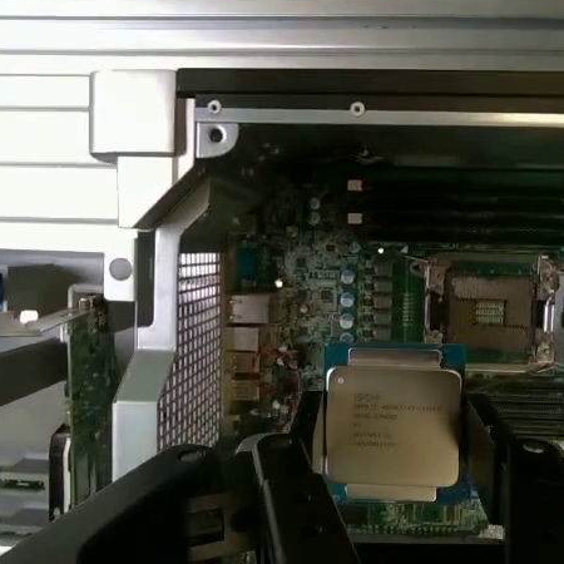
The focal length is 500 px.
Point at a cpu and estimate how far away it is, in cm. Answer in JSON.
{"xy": [394, 430], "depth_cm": 13.8}
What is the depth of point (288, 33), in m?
0.337
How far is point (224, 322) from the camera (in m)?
0.295
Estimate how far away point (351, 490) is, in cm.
13.8
